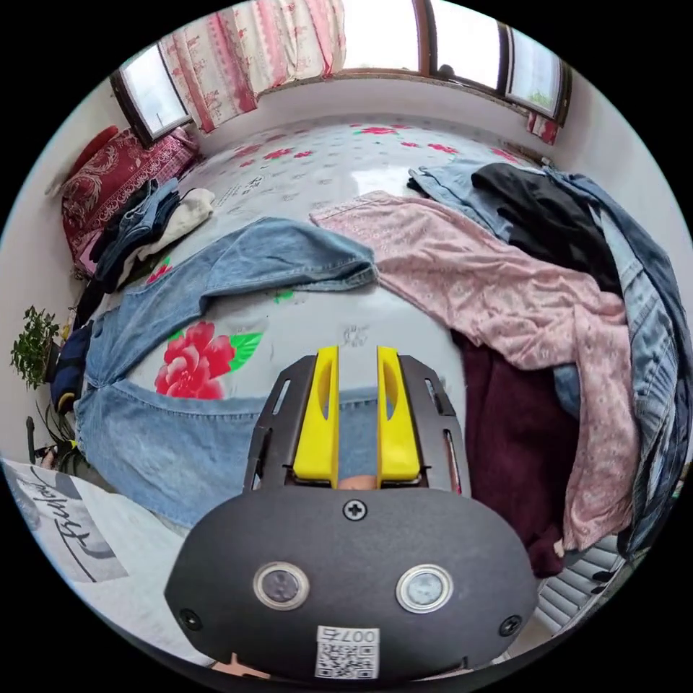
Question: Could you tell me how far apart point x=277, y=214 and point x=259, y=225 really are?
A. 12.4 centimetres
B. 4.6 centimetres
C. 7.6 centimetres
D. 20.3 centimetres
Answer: A. 12.4 centimetres

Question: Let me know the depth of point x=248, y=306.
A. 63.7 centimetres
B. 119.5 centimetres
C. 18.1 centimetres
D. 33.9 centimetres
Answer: D. 33.9 centimetres

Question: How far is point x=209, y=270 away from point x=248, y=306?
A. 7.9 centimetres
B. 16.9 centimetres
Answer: B. 16.9 centimetres

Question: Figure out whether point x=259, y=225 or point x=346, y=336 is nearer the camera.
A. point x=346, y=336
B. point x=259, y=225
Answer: A. point x=346, y=336

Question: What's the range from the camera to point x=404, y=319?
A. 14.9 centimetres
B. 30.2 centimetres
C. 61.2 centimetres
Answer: B. 30.2 centimetres

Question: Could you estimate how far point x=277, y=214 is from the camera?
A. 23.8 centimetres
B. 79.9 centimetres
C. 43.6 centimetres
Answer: C. 43.6 centimetres

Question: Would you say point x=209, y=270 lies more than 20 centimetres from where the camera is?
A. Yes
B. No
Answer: A. Yes

